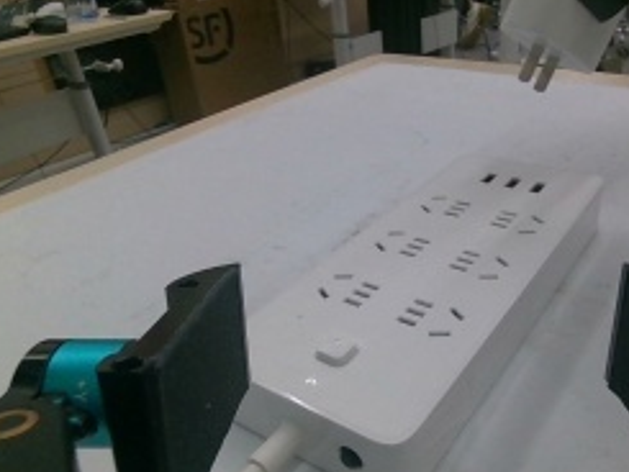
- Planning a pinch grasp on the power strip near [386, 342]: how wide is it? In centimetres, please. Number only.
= 9.0
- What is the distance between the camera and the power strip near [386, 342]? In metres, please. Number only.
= 0.202
